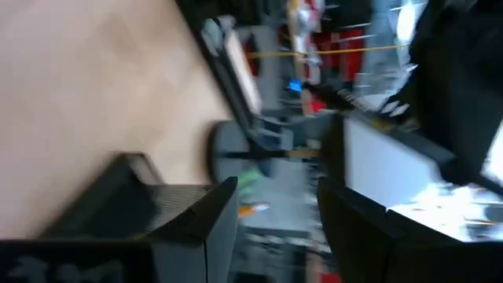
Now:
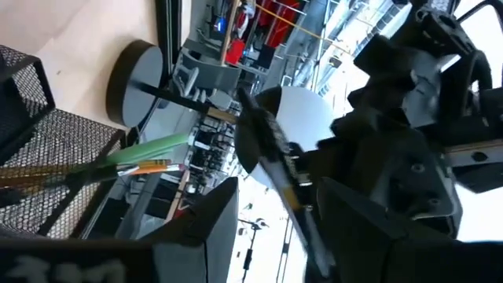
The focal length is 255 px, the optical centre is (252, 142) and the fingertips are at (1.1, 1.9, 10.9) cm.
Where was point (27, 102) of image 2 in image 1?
[148, 187]
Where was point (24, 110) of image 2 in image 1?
[148, 193]
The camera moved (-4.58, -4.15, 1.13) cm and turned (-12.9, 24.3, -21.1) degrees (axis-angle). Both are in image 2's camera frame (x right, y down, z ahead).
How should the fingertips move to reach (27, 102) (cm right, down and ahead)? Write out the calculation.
Match in image 1: (148, 187)
Lens distortion: small
Corrected for the turn = (148, 187) rotated by (12.9, -24.3, 21.1) degrees = (-17, 55)
Parallax in y = 55 - 102 = -47 px
Pixels from centre = 55 - 142 = -87 px
Depth = (focal length * move down - pixels from centre * move ahead) / parallax = (255 * (-4.15) - (-87) * 1.13) / (-47) = (-1058.25 - (-98.31)) / (-47) = -959.94 / (-47) = 20.4 cm
Right of the camera ≈ -18.3 cm
Down from the camera ≈ -3.2 cm
Offset = (right, down, depth) - fingertips = (-18.3, -3.2, 20.4) - (1.1, 1.9, 10.9) = (-19.4, -5.1, 9.5) cm
Between the fingers? no
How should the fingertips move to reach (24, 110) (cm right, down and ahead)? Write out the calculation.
Match in image 1: (148, 193)
Lens distortion: small
Corrected for the turn = (148, 193) rotated by (12.9, -24.3, 21.1) degrees = (-19, 63)
Parallax in y = 63 - 110 = -47 px
Pixels from centre = 63 - 142 = -79 px
Depth = (focal length * move down - pixels from centre * move ahead) / parallax = (255 * (-4.15) - (-79) * 1.13) / (-47) = (-1058.25 - (-89.27)) / (-47) = -968.98 / (-47) = 20.6 cm
Right of the camera ≈ -18.7 cm
Down from the camera ≈ -2.6 cm
Offset = (right, down, depth) - fingertips = (-18.7, -2.6, 20.6) - (1.1, 1.9, 10.9) = (-19.8, -4.5, 9.7) cm
Between the fingers? no
